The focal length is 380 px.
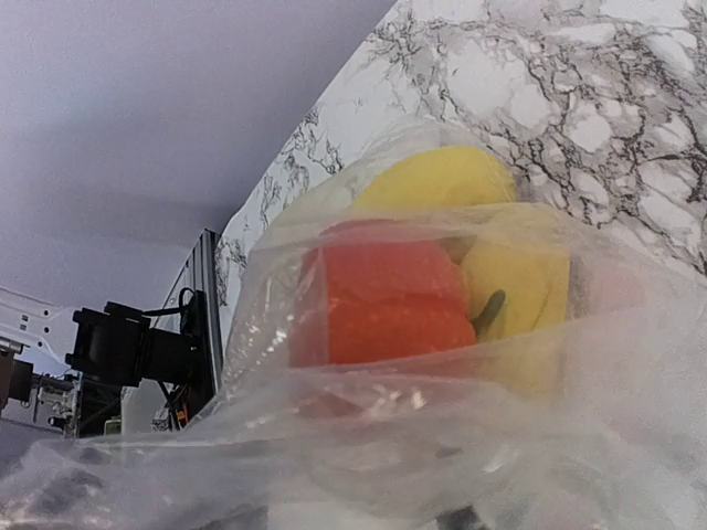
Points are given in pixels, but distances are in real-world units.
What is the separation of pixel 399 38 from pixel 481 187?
0.221 m

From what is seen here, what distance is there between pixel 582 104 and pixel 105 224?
2.021 feet

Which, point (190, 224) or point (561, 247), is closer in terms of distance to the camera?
point (561, 247)

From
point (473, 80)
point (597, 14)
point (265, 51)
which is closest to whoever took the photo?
point (597, 14)

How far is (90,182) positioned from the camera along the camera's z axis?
1.509ft

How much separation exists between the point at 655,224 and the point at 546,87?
0.340 ft

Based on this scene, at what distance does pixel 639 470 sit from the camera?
0.094 metres

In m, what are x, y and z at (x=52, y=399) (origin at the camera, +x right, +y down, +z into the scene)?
(-2.381, 1.115, 2.338)

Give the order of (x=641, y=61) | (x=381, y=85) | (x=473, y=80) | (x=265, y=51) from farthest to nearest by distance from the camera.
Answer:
(x=265, y=51)
(x=381, y=85)
(x=473, y=80)
(x=641, y=61)

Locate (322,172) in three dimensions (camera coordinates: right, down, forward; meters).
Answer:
(-0.020, -0.082, 0.342)

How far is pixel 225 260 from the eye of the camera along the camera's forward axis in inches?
18.13

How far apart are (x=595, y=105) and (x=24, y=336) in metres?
0.508

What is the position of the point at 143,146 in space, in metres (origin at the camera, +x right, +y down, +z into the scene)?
(-0.272, -0.157, 0.450)

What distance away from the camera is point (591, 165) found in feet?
0.496

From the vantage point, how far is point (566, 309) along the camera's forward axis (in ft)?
0.427

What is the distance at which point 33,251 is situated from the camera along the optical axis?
507 mm

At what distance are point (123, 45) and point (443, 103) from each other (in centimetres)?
38.1

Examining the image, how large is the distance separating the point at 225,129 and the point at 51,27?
276 mm

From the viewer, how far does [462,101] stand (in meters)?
0.229

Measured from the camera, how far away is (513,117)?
194 mm

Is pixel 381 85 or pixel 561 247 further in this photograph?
pixel 381 85

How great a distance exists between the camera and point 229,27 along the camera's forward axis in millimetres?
379

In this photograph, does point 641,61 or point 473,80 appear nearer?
point 641,61
